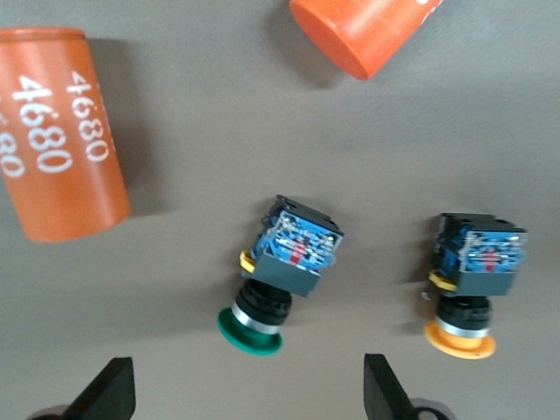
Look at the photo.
Operator: What's the range from the camera to the spot at pixel 401,327, in m?
Robot: approx. 0.250 m
Operator: What distance separates the spot at pixel 36,380 from the camera, in m?
Robot: approx. 0.229 m
Operator: Please determine whether the spot at pixel 497,376 is closer to the camera than the spot at pixel 156,187.
Robot: no
Operator: So how far away from us is the spot at pixel 486,198 in this picture, in m?
Robot: approx. 0.226 m
Operator: What's the z-distance of the spot at pixel 194,105 from the camera, in m?
Robot: approx. 0.189 m
Operator: From the camera, how far is the spot at pixel 318,260, in m?
Robot: approx. 0.193 m
Operator: For the log: distance between the spot at pixel 156,187 and the spot at pixel 486,198, in m?
Robot: approx. 0.185 m
